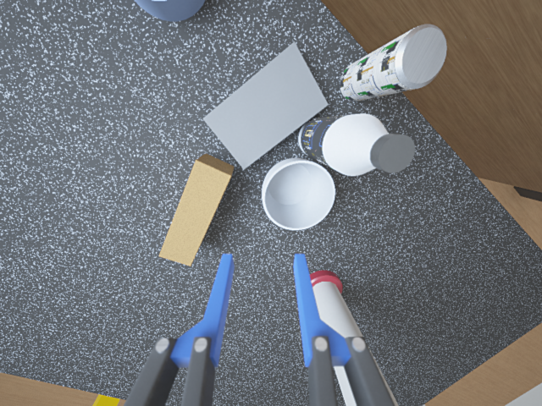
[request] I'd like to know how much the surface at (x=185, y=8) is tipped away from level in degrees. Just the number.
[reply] 90
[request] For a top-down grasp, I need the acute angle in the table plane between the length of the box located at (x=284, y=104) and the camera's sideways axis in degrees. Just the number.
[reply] 36
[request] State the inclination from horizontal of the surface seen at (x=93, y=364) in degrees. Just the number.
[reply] 0
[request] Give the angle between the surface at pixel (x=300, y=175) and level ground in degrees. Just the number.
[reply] 0
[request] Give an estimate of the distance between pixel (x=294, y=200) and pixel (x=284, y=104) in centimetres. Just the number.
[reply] 16.3
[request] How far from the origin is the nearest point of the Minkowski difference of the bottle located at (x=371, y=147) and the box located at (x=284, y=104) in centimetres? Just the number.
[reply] 0.5
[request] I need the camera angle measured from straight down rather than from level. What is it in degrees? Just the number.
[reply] 22
